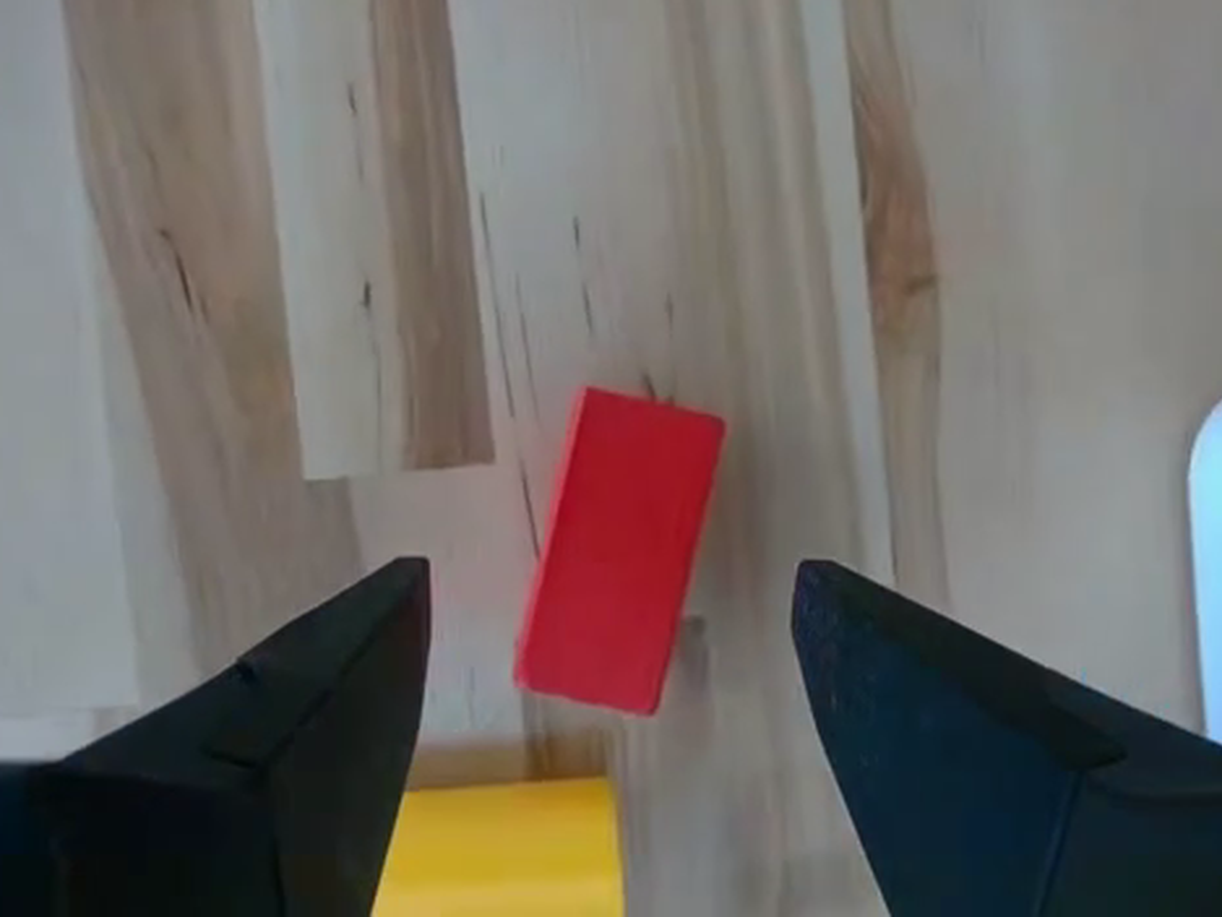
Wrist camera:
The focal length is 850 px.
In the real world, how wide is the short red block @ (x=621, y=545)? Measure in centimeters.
3.0 cm.
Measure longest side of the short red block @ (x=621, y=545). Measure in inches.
2.4 in.
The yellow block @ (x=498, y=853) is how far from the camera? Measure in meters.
0.174 m.
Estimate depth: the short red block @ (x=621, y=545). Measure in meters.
0.165 m.
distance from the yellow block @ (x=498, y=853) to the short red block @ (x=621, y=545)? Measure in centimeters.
7.0 cm.
